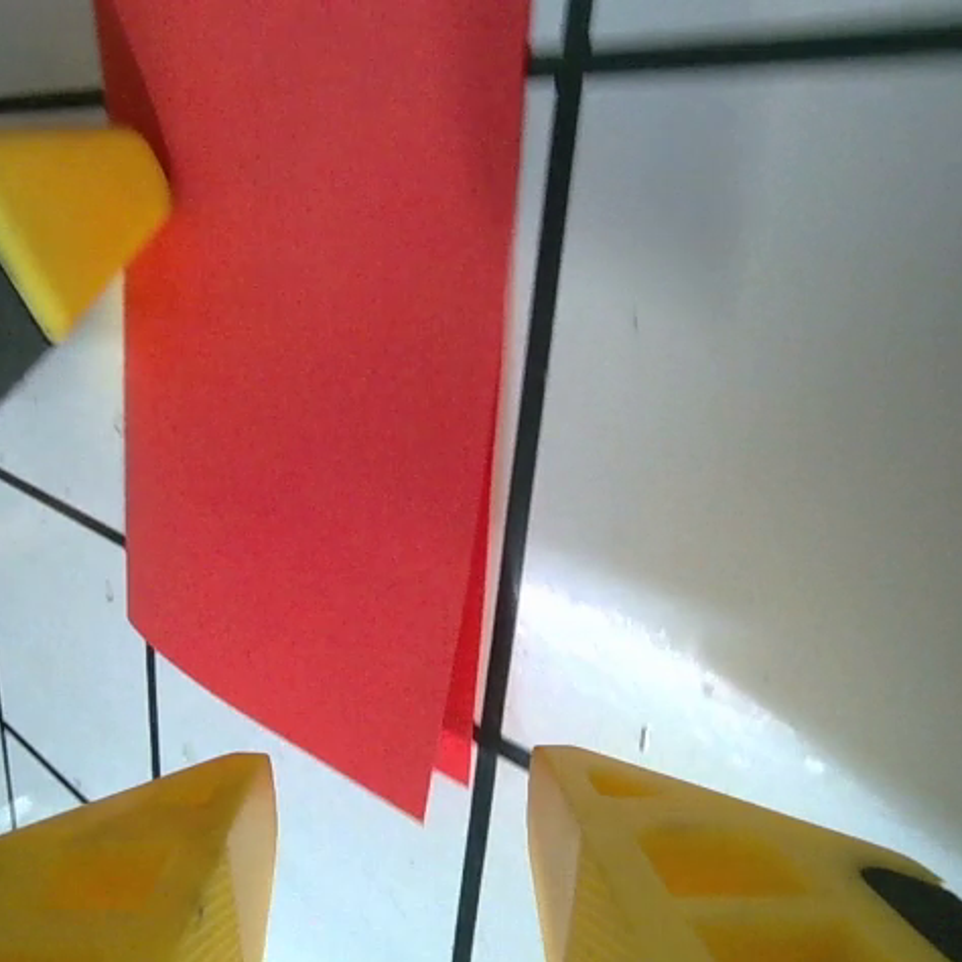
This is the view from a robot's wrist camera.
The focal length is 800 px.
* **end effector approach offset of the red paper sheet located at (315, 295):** 7 centimetres
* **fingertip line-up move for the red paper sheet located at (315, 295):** left 1 centimetre, then up 4 centimetres
